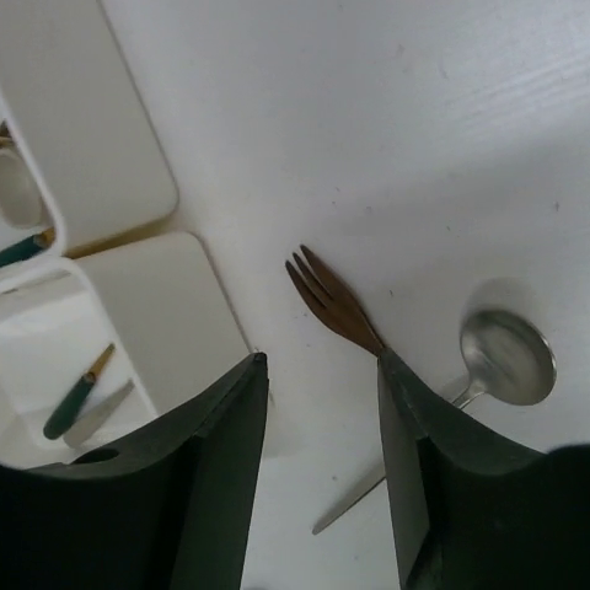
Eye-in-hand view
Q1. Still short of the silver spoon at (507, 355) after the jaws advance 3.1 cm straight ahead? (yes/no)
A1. yes

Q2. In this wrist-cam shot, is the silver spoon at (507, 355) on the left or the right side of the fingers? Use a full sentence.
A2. Relative to my fingers, the silver spoon at (507, 355) is on my right.

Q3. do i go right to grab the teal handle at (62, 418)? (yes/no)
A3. no

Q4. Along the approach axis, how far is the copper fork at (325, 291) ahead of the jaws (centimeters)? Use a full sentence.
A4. Along the tool axis, the copper fork at (325, 291) sits beyond the tool tip by 8.7 cm.

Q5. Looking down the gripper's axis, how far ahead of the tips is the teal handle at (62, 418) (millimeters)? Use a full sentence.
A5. The axial distance from the jaws to the teal handle at (62, 418) is 80 mm.

